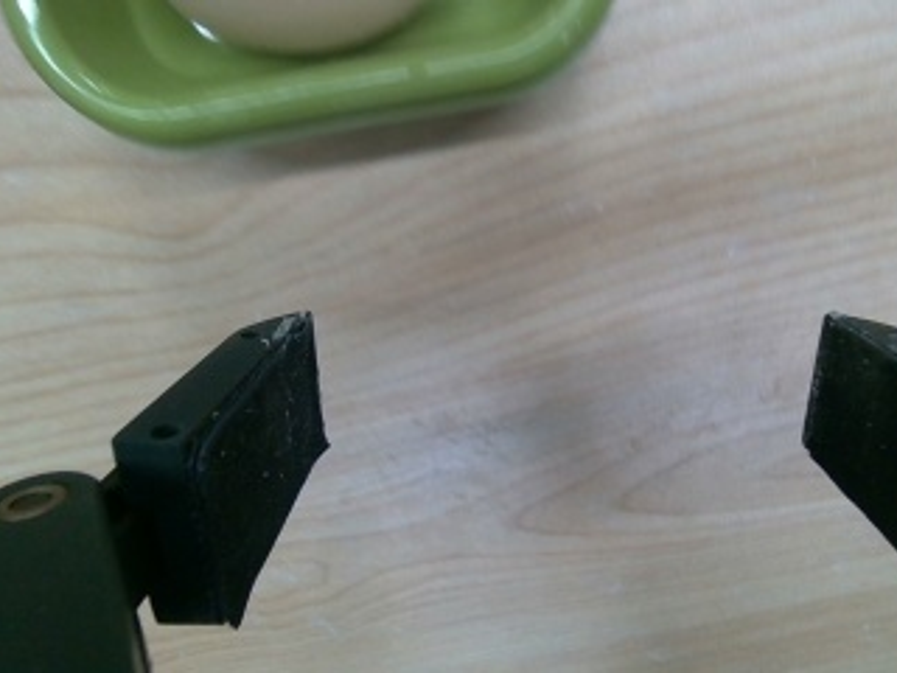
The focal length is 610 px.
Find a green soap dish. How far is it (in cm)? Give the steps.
Pixel: (169, 88)
Edge pixels: (40, 72), (548, 72)
Apparent size = 548 - 40 = 508 px
Actual size ≈ 7.6 cm
Distance = focal length * actual size / apparent size = 610 * 7.6 / 508 = 9.1 cm
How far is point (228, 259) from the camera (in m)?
0.137
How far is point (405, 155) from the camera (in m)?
0.131
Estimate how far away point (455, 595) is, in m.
0.170
